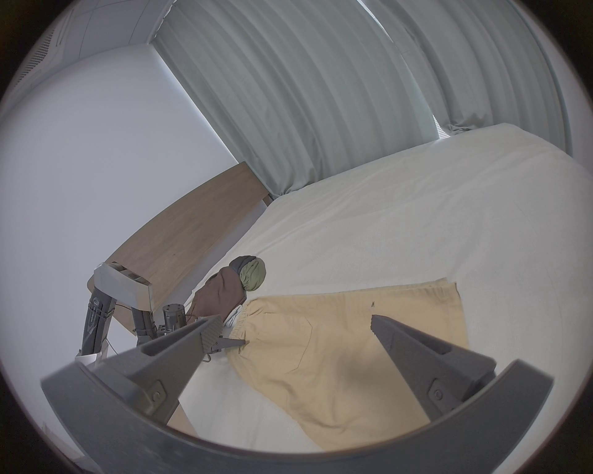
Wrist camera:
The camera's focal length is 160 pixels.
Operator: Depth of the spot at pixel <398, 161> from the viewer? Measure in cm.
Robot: ~72.1 centimetres
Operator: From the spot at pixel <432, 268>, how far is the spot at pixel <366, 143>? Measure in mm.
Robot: ~1005 millimetres
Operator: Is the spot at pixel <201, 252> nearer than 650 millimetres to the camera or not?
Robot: no
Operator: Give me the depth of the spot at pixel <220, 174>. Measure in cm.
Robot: ~118.0 centimetres
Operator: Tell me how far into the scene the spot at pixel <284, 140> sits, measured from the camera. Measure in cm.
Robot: ~114.2 centimetres
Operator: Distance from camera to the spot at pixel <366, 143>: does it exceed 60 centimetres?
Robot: yes
